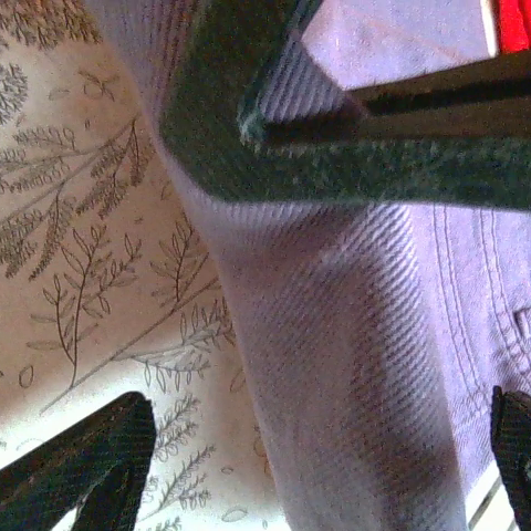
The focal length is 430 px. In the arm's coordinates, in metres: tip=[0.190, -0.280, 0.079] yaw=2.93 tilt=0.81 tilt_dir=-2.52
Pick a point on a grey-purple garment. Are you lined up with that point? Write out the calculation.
Grey-purple garment: at (383, 315)
Spot straight below the gripper: (323, 413)
Gap right in the image: about -0.004 m
Gap up in the image: about 0.022 m
Image right, in the arm's axes = (cos(yaw), sin(yaw)) = (cos(2.93), sin(2.93)) = (-0.978, 0.210)
Image up, in the arm's axes = (-sin(yaw), cos(yaw)) = (-0.210, -0.978)
Move = gap right * image right + gap up * image up = -0.004 * (-0.978, 0.210) + 0.022 * (-0.210, -0.978) = (-0.001, -0.022) m
New position = tip + move = (0.190, -0.280) + (-0.001, -0.022) = (0.189, -0.302) m
Distance to move = sqrt((-0.001)^2 + (-0.022)^2) = 0.022 m
Lined up (within 0.02 m)? 0.022 >= 0.02, so no
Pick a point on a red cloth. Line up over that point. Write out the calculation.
Red cloth: at (530, 22)
Spot straight below the gripper: (323, 413)
Gap right in the image: about 0.199 m
Gap up in the image: about 0.201 m
Image right, in the arm's axes = (cos(yaw), sin(yaw)) = (cos(2.93), sin(2.93)) = (-0.978, 0.210)
Image up, in the arm's axes = (-sin(yaw), cos(yaw)) = (-0.210, -0.978)
Move = gap right * image right + gap up * image up = 0.199 * (-0.978, 0.210) + 0.201 * (-0.210, -0.978) = (-0.237, -0.155) m
New position = tip + move = (0.190, -0.280) + (-0.237, -0.155) = (-0.047, -0.435) m
Distance to move = sqrt((-0.237)^2 + (-0.155)^2) = 0.283 m
Lined up to begin with (within 0.02 m)? 0.283 >= 0.02, so no
